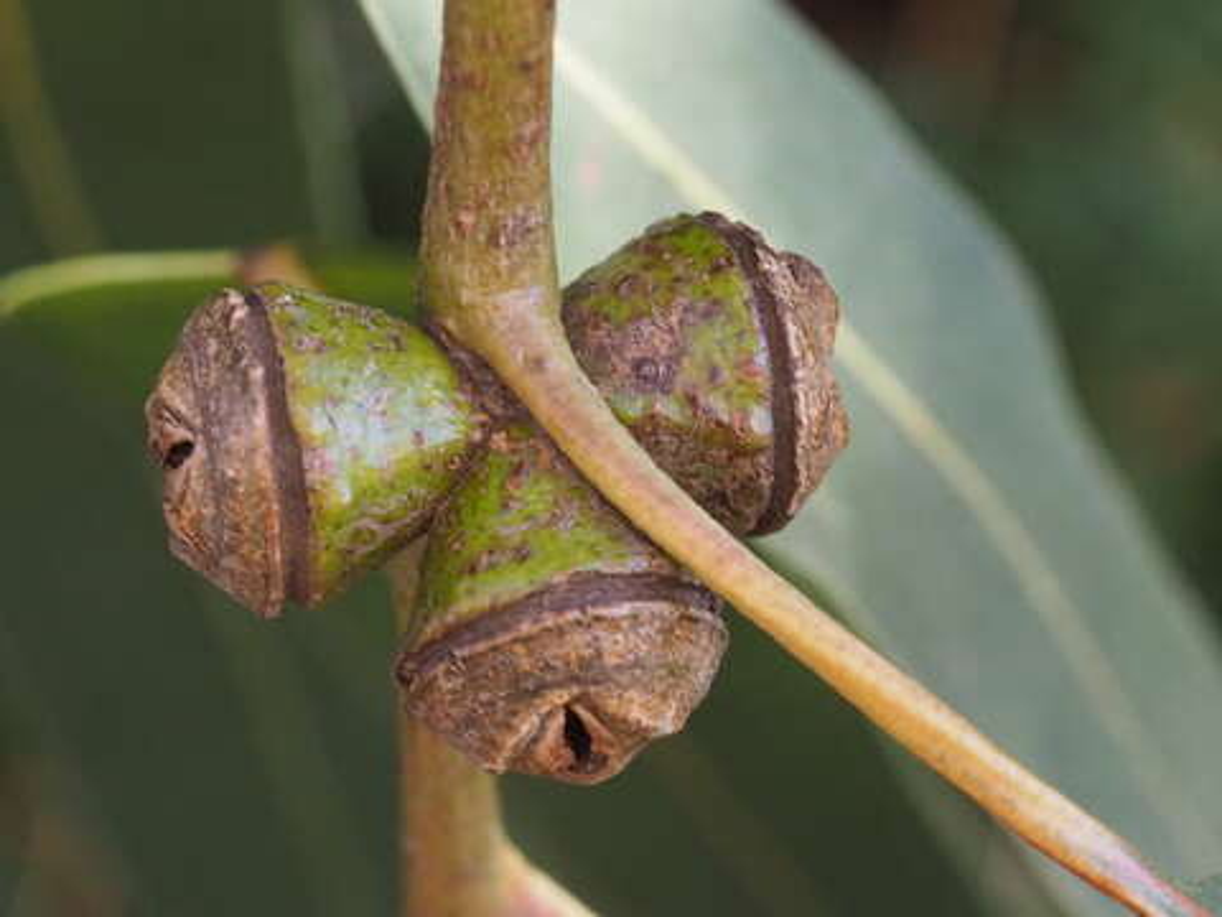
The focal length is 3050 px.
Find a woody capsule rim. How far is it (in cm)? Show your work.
Position in the image: (790, 365)
Edges: (759, 233), (800, 508)
Span in the image = √((800 − 759)² + (508 − 233)²) = 278 px
Actual span ≈ 1.1 cm
Depth = focal length × actual span / span in the image = 3050 × 1.1 / 278 = 12.1 cm
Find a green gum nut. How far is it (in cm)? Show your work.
Position in the image: (551, 622)
Edges: (472, 467), (625, 762)
Span in the image = √((625 − 472)² + (762 − 467)²) = 332 px
Actual span ≈ 1.3 cm
Depth = focal length × actual span / span in the image = 3050 × 1.3 / 332 = 11.9 cm
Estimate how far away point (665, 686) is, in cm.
11.8
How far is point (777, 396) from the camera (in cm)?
12.1
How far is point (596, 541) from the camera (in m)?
0.12
